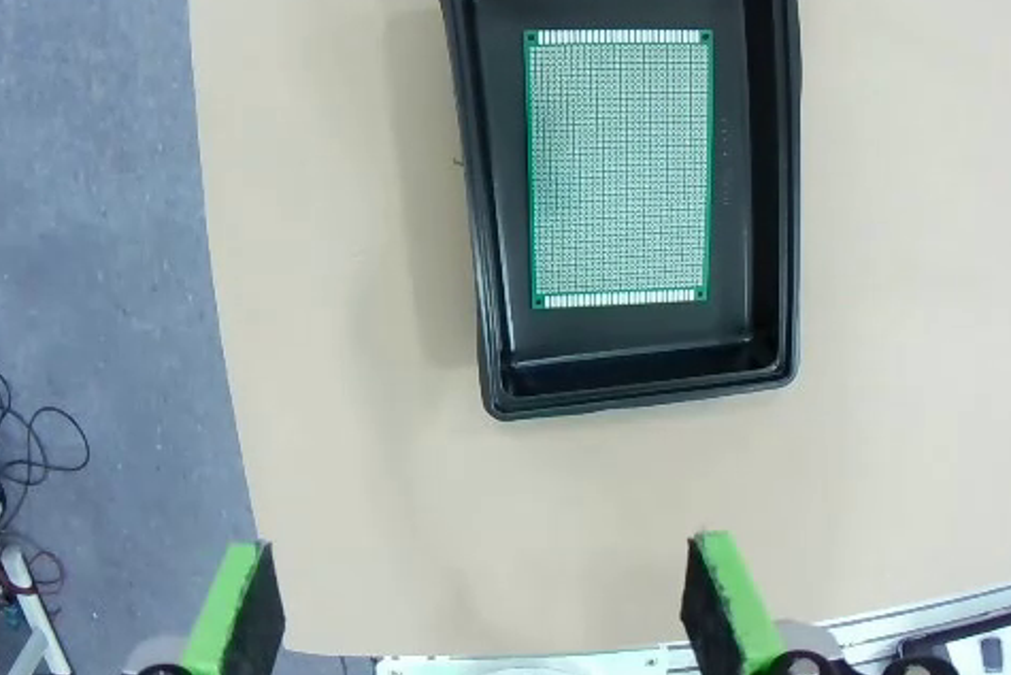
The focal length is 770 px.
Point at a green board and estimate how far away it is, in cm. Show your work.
Position in the image: (620, 96)
Edges: (618, 30), (618, 305)
Span in the image = 305 - 30 = 275 px
True span ≈ 11.9 cm
Depth = focal length * true span / span in the image = 770 * 11.9 / 275 = 33.3 cm
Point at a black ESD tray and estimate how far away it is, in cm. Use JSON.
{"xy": [550, 360], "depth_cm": 34.3}
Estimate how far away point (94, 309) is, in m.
1.239
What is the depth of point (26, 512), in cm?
140.2
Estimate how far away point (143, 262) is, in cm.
121.0
